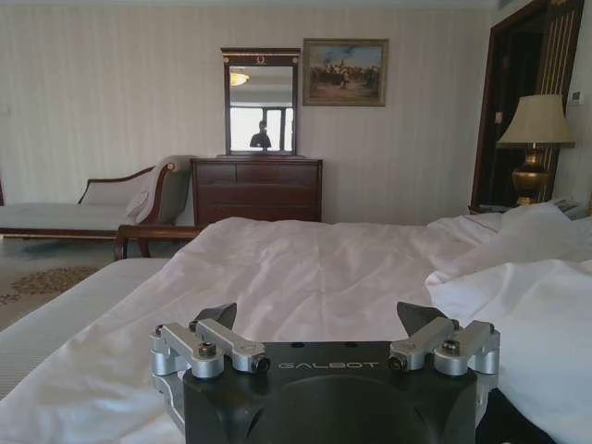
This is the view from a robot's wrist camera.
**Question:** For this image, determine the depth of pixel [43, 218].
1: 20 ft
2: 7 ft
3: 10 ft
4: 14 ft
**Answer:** 3

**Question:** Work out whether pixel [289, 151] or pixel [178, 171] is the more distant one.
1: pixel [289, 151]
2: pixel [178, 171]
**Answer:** 1

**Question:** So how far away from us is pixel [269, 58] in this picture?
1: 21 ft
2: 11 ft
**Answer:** 2

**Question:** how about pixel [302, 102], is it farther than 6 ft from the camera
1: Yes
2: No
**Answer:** 1

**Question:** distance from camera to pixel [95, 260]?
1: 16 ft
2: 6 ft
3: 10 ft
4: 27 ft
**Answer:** 3

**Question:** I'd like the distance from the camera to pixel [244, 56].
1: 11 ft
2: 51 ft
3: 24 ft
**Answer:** 1

